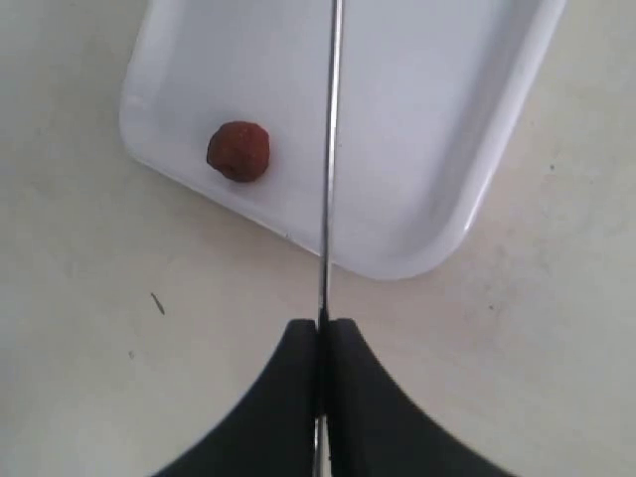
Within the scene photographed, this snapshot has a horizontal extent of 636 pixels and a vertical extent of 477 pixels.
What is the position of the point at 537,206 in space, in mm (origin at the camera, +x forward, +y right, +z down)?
(146, 65, -4)

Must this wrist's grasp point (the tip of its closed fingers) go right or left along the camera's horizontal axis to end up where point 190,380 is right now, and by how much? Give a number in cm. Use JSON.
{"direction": "left", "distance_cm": 5.8}

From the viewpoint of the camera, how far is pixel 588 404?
13.5 cm

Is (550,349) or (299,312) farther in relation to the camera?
(299,312)

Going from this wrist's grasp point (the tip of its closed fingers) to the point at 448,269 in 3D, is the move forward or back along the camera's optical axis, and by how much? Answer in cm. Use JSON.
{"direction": "forward", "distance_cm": 3.9}

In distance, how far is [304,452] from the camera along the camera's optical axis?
6.6cm

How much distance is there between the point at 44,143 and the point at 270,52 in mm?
184

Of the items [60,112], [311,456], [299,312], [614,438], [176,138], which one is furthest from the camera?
[60,112]

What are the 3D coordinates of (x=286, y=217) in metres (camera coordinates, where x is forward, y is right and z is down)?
(0.194, -0.012, -0.001)

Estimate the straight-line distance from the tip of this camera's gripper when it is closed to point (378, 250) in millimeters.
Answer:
58

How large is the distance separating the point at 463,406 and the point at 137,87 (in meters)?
0.209

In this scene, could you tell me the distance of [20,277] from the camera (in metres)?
0.314

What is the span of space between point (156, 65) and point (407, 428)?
0.227m

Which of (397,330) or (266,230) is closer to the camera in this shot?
(397,330)

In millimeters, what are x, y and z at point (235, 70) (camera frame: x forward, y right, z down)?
(220, -36, -67)

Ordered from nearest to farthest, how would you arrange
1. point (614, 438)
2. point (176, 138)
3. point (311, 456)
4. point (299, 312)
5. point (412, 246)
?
1. point (311, 456)
2. point (614, 438)
3. point (412, 246)
4. point (299, 312)
5. point (176, 138)

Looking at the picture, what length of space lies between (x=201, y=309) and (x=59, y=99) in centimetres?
17.6

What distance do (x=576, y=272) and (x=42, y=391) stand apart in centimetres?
29.1

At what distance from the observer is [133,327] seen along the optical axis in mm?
248

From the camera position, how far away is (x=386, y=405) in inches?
3.12

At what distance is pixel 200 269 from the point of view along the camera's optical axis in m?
0.224

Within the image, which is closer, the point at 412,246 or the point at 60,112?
the point at 412,246

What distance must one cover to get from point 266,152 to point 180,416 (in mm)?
127

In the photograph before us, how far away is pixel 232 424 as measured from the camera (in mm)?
74

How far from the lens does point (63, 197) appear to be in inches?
11.56

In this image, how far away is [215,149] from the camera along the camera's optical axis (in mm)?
195

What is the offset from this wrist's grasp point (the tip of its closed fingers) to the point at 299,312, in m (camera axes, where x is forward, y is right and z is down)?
(0.071, -0.008, 0.003)
